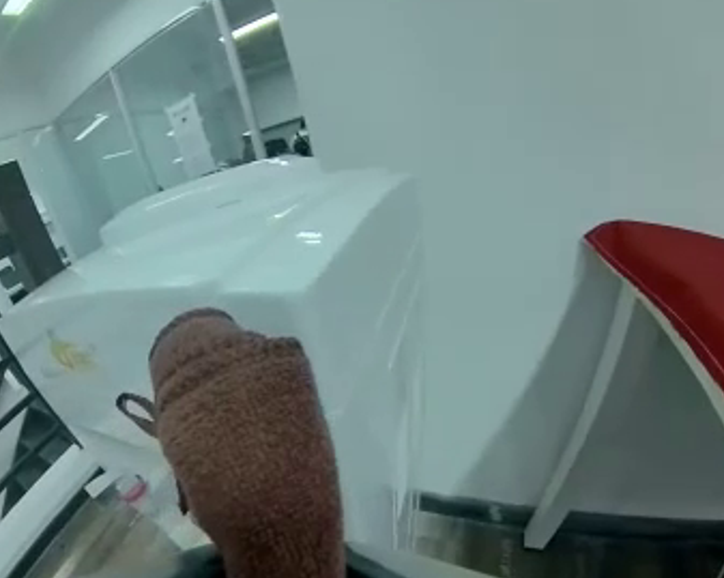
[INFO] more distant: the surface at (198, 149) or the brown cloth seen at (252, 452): The surface at (198, 149).
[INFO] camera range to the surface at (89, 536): 0.66 m.
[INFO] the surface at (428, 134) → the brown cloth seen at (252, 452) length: 0.46 m.
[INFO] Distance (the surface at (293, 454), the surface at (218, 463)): 0.02 m.
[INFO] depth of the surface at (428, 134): 0.44 m.
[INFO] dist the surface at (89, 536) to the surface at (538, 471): 1.43 m.
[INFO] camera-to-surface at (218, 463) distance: 0.06 m.
